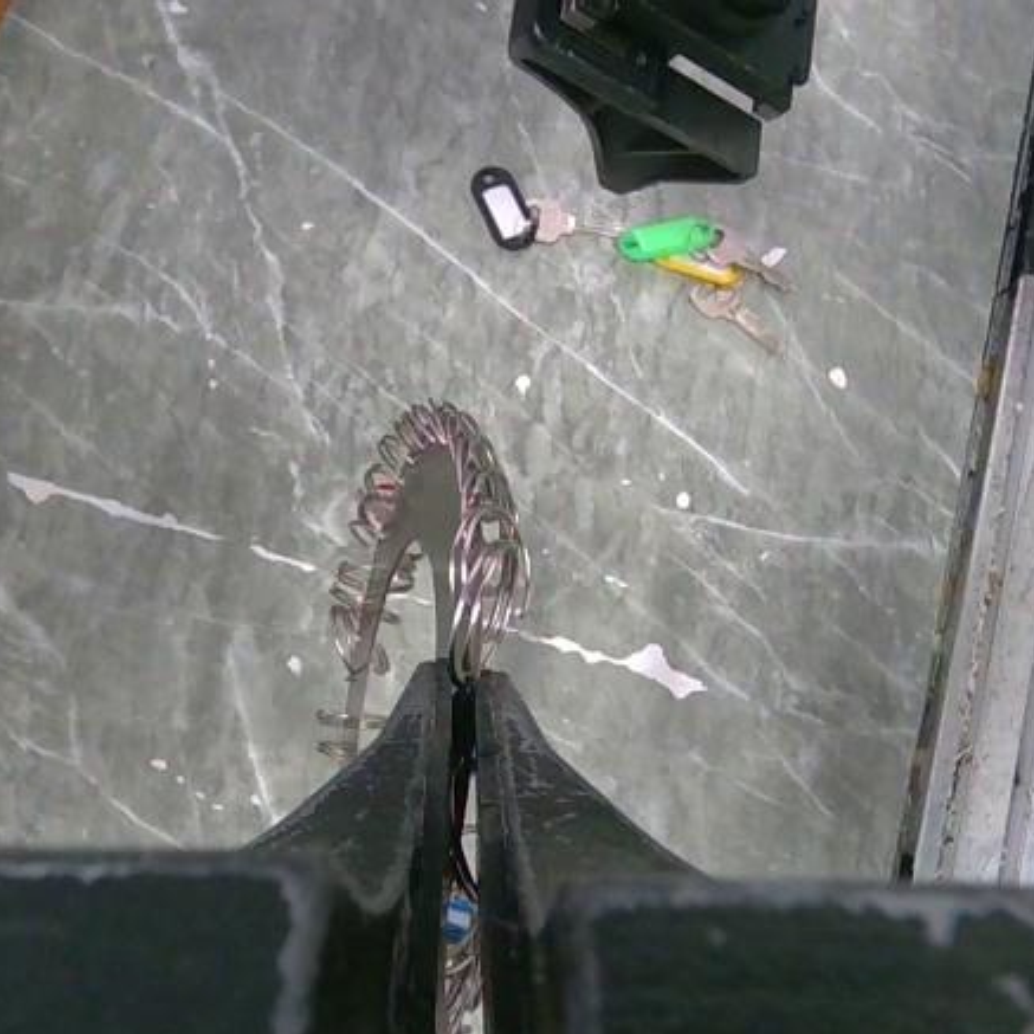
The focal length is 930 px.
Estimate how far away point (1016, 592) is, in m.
0.449
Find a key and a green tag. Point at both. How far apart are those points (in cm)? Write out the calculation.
Key: at (713, 301), depth: about 46.3 cm
Green tag: at (687, 235), depth: about 46.4 cm
Gap in the image plane: about 3.6 cm
Depth gap = 46.4 - 46.3 = 0.1 cm
Straight-line distance = sqrt(gap in the image plane^2 + depth gap^2) = sqrt(3.6^2 + 0.1^2) = 3.6 cm
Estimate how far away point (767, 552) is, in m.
0.439
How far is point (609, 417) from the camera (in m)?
0.446
